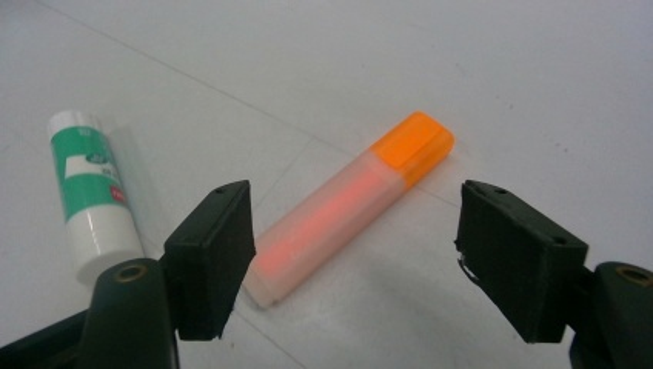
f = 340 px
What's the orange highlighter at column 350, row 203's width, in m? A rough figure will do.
0.03

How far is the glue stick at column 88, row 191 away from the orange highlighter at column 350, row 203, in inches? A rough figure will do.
5

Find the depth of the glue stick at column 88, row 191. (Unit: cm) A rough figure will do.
15

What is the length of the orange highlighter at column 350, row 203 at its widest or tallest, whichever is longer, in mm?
113

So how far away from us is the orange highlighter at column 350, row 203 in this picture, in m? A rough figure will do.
0.15

